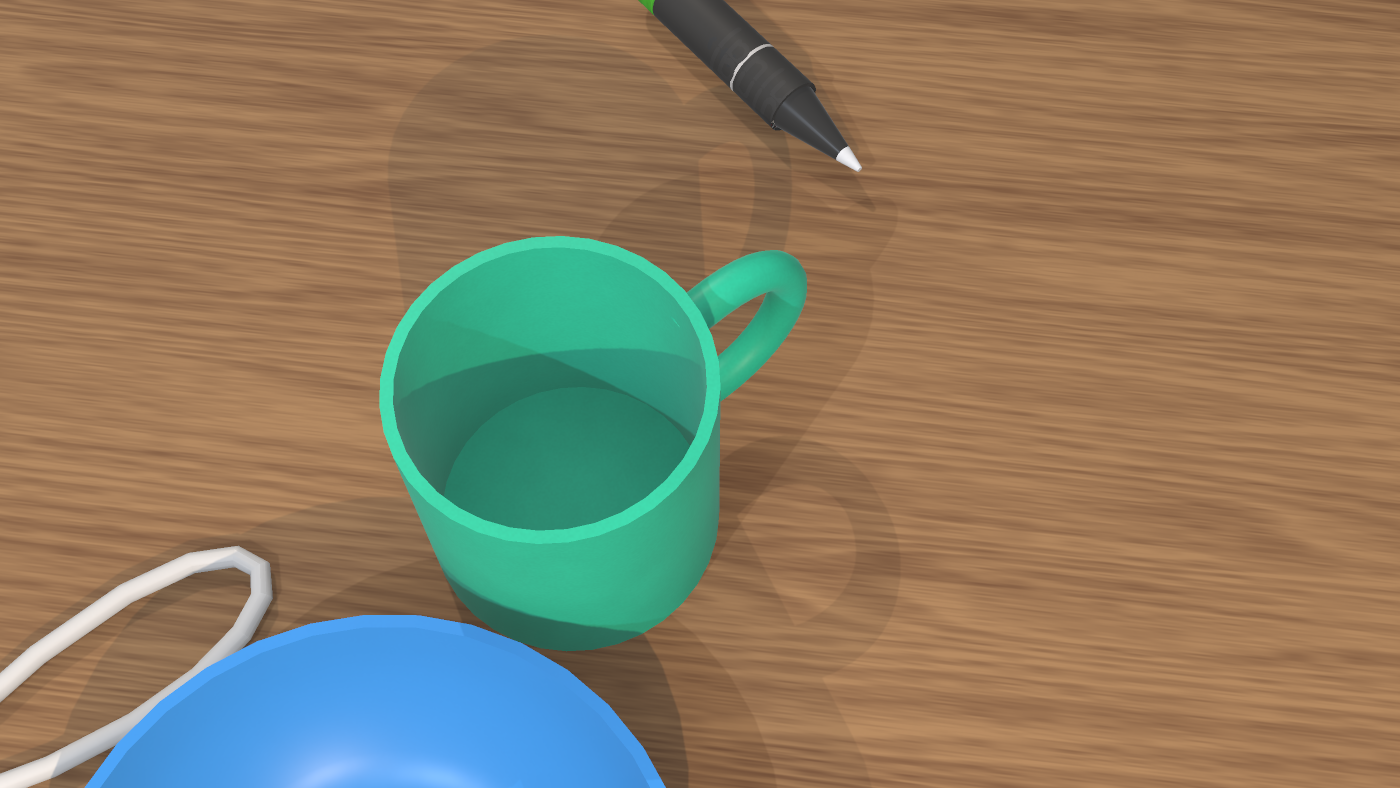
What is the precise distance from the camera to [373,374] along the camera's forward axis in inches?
17.98

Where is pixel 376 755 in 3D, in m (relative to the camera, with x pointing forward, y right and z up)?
(0.403, -0.078, -0.087)

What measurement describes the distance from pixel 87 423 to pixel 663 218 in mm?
167

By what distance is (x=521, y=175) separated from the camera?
484 millimetres

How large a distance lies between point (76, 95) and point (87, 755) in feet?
0.656

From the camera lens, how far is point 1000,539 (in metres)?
0.435

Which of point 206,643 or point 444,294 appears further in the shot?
point 206,643

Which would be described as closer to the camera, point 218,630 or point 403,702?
point 403,702

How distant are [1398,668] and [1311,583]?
2.9 centimetres

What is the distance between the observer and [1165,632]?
0.424 metres

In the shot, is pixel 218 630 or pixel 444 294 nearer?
pixel 444 294

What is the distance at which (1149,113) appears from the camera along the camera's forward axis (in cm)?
49.1

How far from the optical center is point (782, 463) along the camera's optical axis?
0.445m

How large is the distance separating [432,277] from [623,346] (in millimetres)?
76

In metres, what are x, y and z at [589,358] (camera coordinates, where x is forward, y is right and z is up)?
(0.434, -0.029, 0.009)

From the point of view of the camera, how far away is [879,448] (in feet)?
1.464

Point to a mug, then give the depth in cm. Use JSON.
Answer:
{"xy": [574, 428], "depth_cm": 44.5}

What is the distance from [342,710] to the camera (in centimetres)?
39.9
